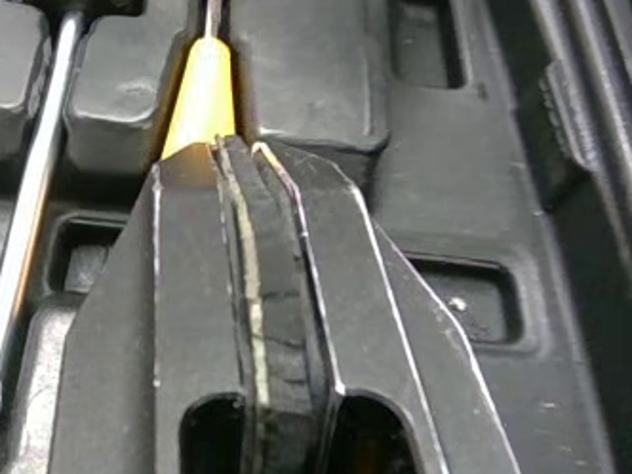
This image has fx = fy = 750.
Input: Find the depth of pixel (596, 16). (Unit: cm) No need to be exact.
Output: Roughly 14 cm.
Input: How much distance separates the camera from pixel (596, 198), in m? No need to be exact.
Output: Pixel (596, 198) sits about 0.12 m away.
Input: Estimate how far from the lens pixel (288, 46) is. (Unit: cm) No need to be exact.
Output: Maybe 13 cm.
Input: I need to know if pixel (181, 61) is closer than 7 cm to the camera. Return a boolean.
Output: False
